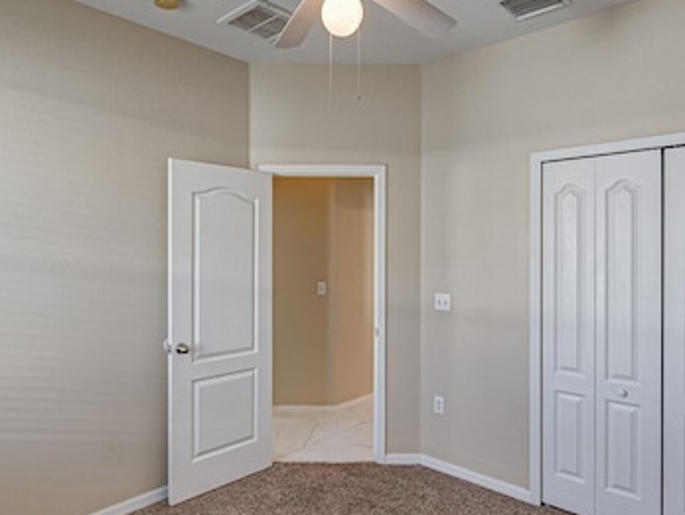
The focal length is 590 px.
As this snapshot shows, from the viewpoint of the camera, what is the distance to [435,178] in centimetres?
390

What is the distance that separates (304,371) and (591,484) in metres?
2.77

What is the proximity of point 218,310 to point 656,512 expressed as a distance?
2.50 metres

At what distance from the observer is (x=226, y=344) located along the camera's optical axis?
357 cm

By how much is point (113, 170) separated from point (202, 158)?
0.62m

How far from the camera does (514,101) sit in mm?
3517

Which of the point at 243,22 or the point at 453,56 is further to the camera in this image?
the point at 453,56

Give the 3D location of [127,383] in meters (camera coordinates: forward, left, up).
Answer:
(3.18, 1.18, -0.69)

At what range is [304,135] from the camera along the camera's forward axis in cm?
388

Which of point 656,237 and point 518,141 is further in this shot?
point 518,141

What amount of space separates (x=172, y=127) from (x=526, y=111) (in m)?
2.04

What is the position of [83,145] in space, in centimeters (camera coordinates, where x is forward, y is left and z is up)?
(295, 132, 57)

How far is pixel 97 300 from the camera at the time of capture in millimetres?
3032

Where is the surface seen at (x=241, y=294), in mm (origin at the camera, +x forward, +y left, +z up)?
(3667, 637, -232)

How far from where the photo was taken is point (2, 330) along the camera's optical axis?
8.62 ft

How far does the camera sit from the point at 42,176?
9.09ft

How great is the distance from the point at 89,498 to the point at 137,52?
94.3 inches

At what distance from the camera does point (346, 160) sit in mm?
3909

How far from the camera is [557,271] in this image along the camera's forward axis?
332cm

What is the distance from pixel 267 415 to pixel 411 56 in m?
2.48
